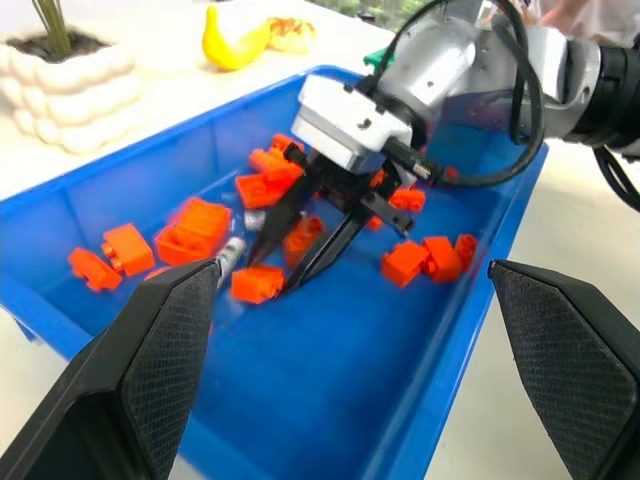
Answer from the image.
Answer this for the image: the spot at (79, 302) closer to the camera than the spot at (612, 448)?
No.
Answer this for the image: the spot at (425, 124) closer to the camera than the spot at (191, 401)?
No.
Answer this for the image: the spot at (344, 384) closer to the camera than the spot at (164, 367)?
No.
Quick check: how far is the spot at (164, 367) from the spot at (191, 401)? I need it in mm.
16 millimeters.
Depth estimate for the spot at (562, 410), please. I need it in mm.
72 millimeters.
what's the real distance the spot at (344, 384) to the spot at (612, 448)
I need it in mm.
161 millimeters.
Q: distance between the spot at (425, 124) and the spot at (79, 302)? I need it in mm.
228 millimeters.
